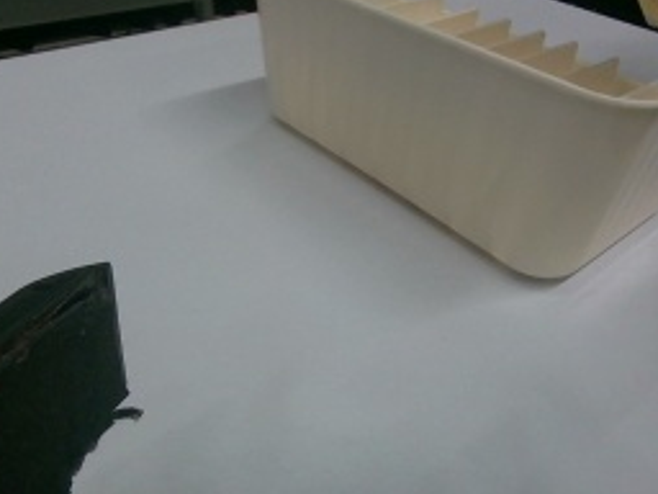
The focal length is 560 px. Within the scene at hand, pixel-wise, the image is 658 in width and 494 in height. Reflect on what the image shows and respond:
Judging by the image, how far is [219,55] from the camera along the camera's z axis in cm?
45.3

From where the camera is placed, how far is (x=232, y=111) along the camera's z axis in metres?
0.374

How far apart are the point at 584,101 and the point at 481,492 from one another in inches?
5.34

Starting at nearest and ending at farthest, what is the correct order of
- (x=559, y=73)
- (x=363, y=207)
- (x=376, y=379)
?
(x=376, y=379) < (x=363, y=207) < (x=559, y=73)

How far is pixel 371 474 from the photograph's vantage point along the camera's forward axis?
17.8cm

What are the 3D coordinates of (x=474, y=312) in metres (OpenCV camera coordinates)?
(0.062, 0.028, 0.237)

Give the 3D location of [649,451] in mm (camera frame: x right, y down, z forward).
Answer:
(111, 71, 187)

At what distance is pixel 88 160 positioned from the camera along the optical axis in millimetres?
322

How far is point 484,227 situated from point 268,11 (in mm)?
167

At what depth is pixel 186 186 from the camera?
0.304 metres

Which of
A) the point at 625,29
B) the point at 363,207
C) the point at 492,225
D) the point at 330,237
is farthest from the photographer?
the point at 625,29

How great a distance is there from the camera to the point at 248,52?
459 mm

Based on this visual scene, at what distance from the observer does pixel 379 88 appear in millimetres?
270

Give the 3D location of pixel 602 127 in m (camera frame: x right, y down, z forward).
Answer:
(0.096, -0.042, 0.194)

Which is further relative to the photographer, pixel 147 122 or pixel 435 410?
pixel 147 122

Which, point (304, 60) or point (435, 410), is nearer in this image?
point (435, 410)

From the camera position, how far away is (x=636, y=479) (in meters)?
0.179

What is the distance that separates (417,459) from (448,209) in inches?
5.02

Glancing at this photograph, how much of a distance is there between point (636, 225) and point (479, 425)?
14.4 cm

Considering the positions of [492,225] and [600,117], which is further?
[492,225]

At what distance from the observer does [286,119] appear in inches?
13.78

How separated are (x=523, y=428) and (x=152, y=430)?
128 mm

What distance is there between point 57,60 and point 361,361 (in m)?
0.358
